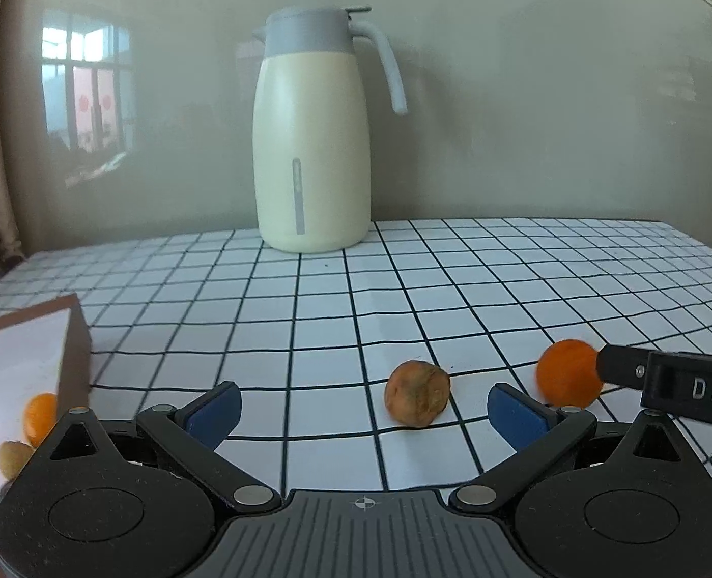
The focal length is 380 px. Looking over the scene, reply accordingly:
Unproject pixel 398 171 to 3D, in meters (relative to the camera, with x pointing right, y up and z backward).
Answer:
(0.058, 0.164, -0.509)

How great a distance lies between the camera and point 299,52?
1.066 ft

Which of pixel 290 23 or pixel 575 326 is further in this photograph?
pixel 290 23

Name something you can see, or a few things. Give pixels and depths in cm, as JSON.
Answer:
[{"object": "cloth", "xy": [315, 329], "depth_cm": 27.9}]

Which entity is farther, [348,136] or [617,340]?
[348,136]

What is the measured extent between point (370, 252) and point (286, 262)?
90 millimetres

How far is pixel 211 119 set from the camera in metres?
0.46

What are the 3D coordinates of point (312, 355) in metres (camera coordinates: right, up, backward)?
(-0.029, -0.045, -0.252)

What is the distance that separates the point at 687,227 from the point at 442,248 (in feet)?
2.12

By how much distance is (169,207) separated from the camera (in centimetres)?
50.1

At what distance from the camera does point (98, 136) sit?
441 mm

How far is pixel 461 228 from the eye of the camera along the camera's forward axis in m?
0.48

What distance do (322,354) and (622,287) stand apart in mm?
309

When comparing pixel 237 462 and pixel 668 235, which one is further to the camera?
pixel 668 235

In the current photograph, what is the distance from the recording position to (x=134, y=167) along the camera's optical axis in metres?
0.47

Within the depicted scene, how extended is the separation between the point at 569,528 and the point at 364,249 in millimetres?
383

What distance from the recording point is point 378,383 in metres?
0.23

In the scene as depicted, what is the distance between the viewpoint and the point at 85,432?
0.239 feet
